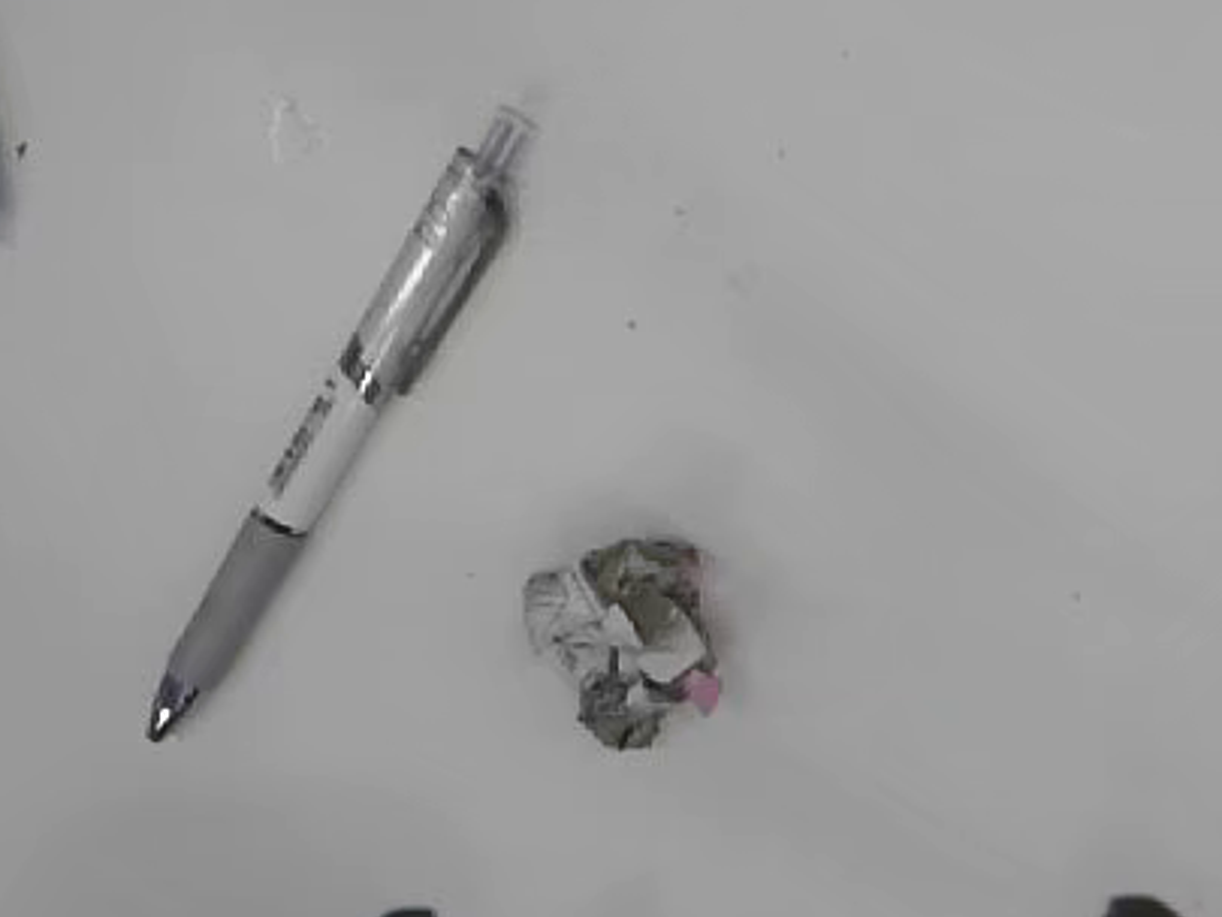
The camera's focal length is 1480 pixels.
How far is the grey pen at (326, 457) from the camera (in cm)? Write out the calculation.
Actual size ≈ 14.7 cm
Opposite edges: (168, 732), (523, 118)
Apparent size = √((523 - 168)² + (732 - 118)²) = 709 px
Depth = focal length · actual size / apparent size = 1480 · 14.7 / 709 = 30.7 cm
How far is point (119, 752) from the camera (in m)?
0.32
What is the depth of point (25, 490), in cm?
31.4
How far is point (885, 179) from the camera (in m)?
0.29
